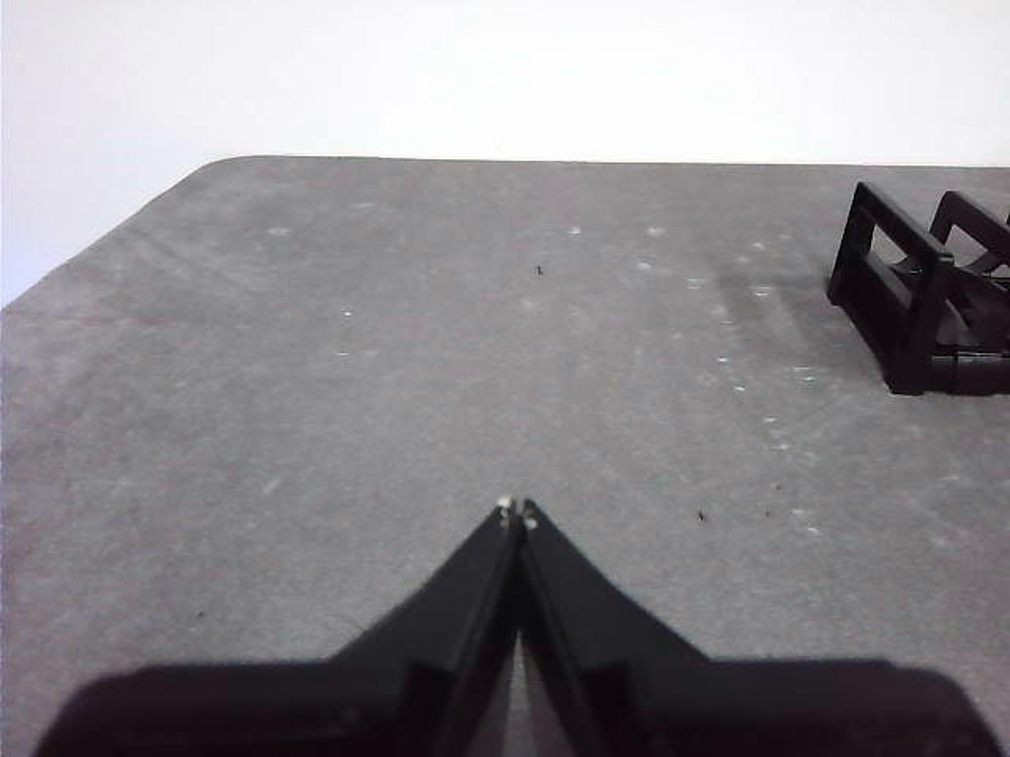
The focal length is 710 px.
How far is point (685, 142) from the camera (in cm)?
73.1
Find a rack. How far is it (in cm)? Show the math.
Position in the image: (925, 300)
Endpoints: (918, 221), (918, 395)
Size in pixels = 395 - 221 = 174 px
Physical size ~ 9.3 cm
Depth = focal length * physical size / size in pixels = 710 * 9.3 / 174 = 37.9 cm
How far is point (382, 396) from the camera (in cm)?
37.8
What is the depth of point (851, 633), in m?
0.26
